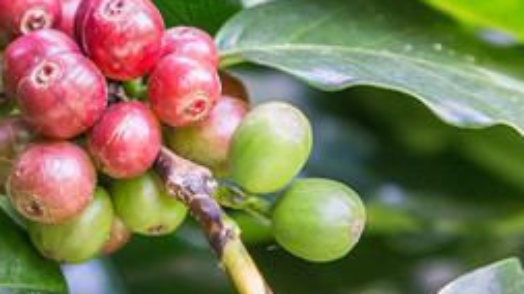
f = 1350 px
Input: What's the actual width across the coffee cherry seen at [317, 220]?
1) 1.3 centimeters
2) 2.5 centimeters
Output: 1)
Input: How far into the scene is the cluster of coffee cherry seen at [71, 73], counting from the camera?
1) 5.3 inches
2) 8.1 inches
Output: 2)
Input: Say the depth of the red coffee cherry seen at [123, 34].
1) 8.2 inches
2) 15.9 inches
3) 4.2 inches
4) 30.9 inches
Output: 1)
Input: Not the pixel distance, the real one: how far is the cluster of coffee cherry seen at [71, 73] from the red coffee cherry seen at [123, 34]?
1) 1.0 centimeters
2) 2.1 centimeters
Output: 1)
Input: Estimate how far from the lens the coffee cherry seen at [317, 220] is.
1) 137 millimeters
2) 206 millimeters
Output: 2)
